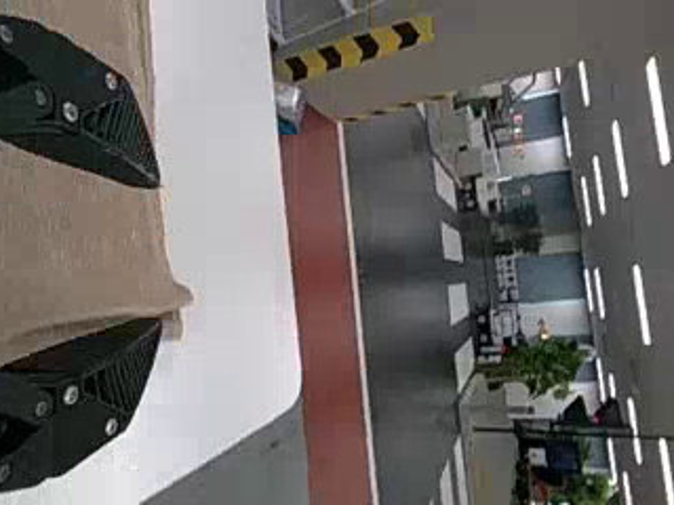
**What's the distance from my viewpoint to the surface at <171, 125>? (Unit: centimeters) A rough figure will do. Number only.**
38

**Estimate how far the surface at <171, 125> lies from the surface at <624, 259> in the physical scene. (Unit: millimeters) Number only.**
9321

